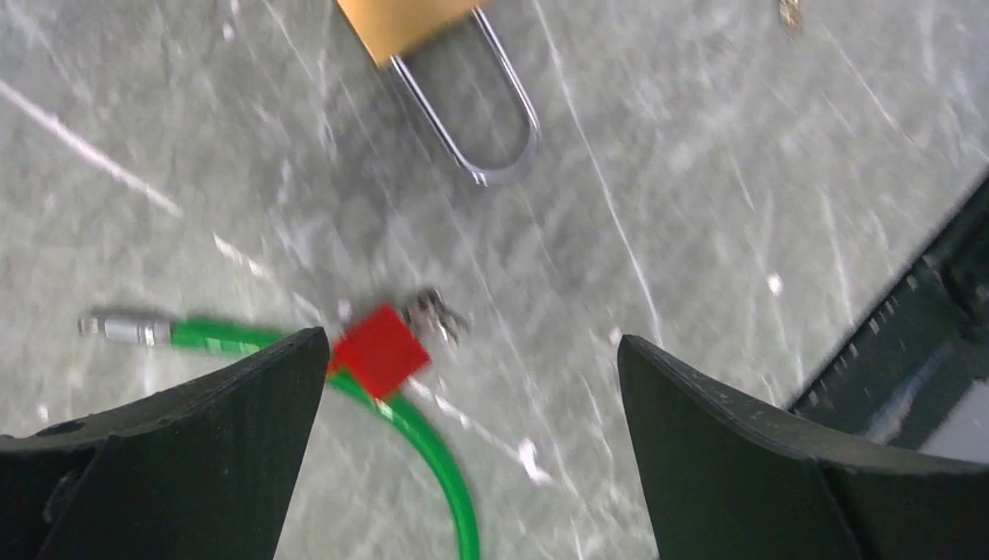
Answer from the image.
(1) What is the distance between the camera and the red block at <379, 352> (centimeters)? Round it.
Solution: 22 cm.
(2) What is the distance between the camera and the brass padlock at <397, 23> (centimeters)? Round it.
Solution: 20 cm.
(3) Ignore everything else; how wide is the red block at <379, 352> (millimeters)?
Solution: 31 mm.
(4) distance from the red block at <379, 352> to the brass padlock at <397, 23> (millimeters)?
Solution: 135 mm.
